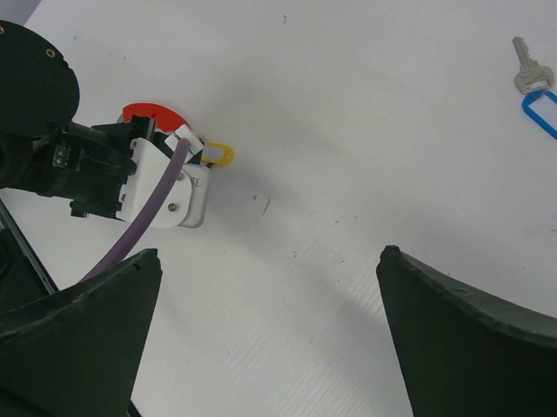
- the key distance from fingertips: 11.0in
